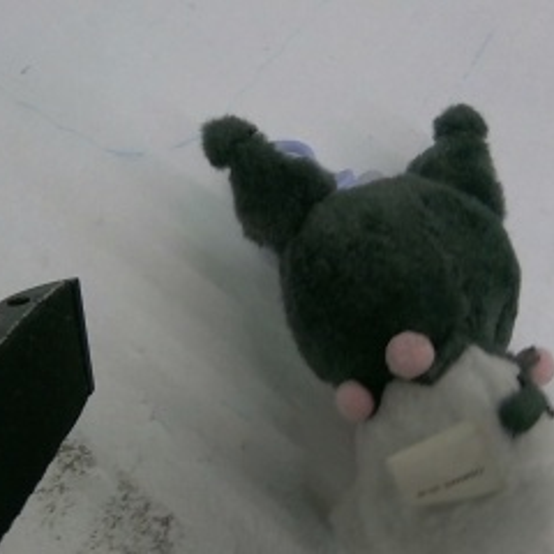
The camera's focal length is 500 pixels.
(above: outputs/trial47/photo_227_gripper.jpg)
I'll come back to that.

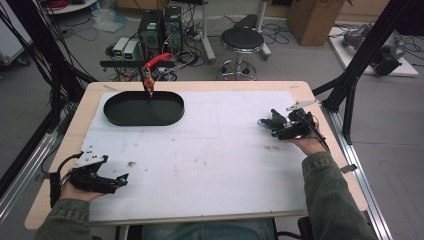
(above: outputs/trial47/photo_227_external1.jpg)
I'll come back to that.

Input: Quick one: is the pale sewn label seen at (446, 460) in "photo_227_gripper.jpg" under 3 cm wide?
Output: Yes
